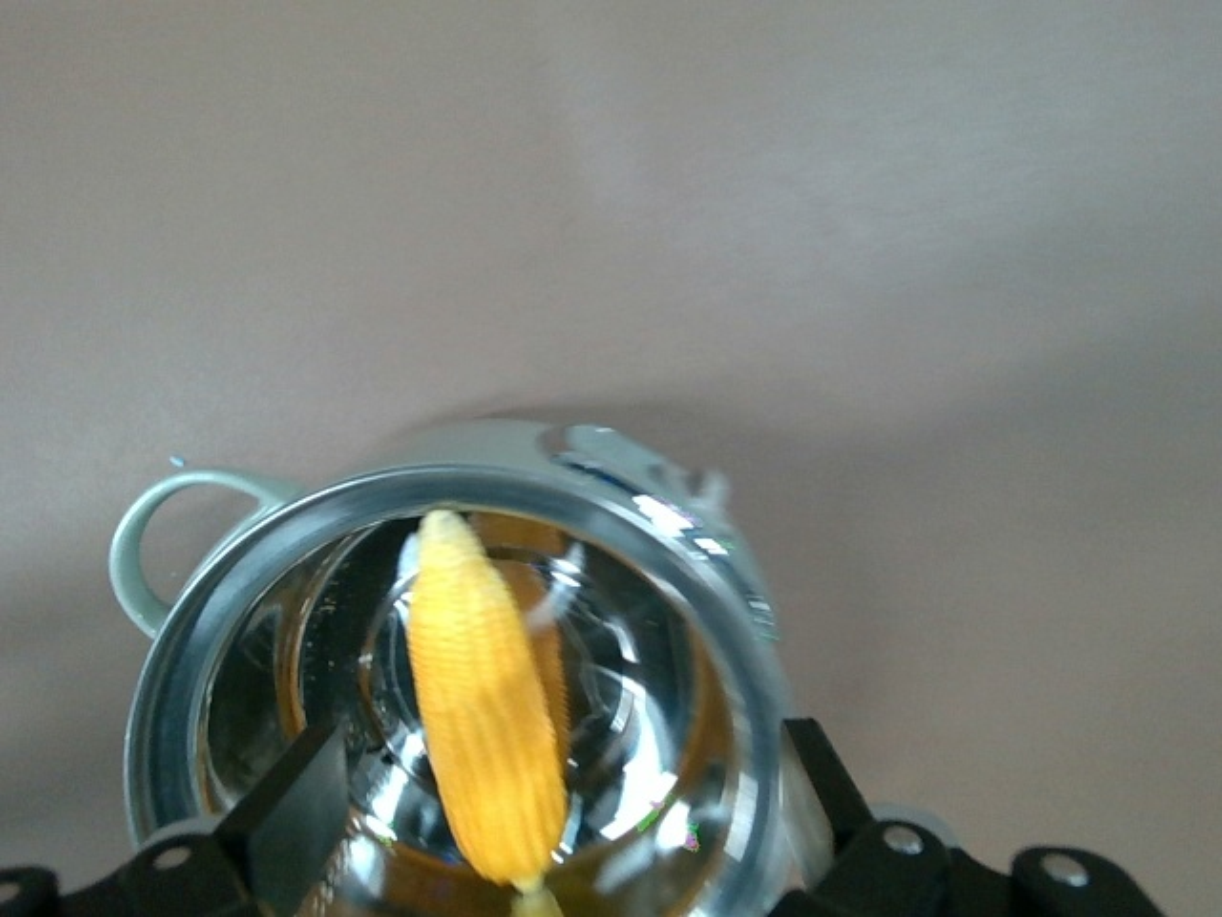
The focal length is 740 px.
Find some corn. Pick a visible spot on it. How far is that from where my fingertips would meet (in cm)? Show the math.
Where the fingertips would meet: at (567, 730), depth ≈ 16.4 cm
Corn: at (489, 736), depth ≈ 26.2 cm
Forward = object depth − fingertip depth = 26.2 − 16.4 = 9.8 cm
Right of the fingertips ≈ -3.4 cm
Down from the fingertips ≈ 3.8 cm
Total distance = √(forward² + right² + down²) = √(9.8² + (-3.4)² + 3.8²) = 11.0 cm
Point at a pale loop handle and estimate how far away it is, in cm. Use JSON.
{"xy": [146, 610], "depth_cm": 25.8}
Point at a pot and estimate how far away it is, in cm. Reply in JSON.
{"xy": [277, 640], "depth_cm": 29.7}
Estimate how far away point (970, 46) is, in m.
0.346
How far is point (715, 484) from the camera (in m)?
0.375
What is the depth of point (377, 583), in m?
0.354
